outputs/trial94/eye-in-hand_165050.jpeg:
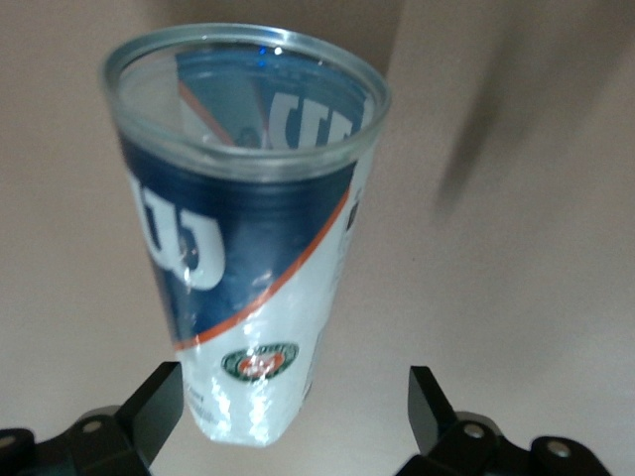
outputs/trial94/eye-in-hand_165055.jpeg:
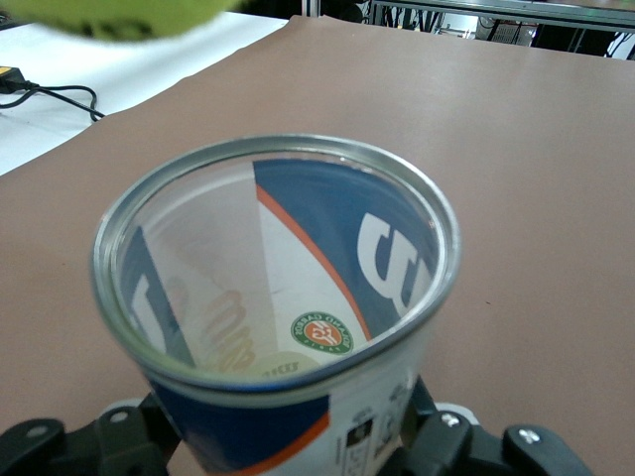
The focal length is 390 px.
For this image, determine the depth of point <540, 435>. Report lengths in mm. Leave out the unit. 99
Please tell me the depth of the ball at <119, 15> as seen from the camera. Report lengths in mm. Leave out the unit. 153
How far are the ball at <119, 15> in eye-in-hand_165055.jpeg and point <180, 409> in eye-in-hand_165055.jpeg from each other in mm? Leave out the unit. 153
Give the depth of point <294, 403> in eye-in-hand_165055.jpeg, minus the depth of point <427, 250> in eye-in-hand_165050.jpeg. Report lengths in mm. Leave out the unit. -113
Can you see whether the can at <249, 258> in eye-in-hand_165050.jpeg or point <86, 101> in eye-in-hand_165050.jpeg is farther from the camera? point <86, 101> in eye-in-hand_165050.jpeg
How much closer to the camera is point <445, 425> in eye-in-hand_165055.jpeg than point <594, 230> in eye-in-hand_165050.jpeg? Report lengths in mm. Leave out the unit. 70
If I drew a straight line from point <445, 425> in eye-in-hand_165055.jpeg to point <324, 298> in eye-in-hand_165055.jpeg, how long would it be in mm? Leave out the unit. 86
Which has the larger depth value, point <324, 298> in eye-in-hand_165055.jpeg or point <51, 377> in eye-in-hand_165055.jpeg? point <51, 377> in eye-in-hand_165055.jpeg
